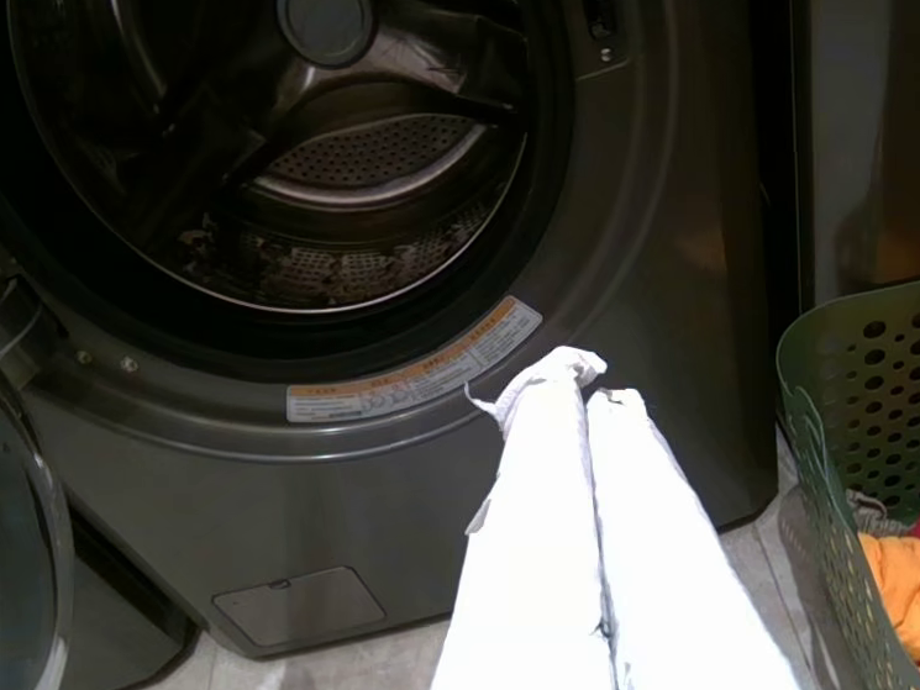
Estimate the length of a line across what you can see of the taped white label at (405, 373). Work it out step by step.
Real span ≈ 23.8 cm
Opposite edges: (290, 421), (542, 318)
Span in pixels = √((542 - 290)² + (421 - 318)²) = 272 px
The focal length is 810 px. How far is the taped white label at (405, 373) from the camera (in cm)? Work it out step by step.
Distance from the camera = focal length × real span / span in pixels = 810 × 23.8 / 272 = 70.9 cm
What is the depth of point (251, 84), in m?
1.002
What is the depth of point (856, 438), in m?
0.748
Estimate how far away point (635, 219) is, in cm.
61.6
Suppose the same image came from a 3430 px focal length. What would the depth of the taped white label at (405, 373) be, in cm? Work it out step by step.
Distance from the camera = focal length × real span / span in pixels = 3430 × 23.8 / 272 = 300.1 cm
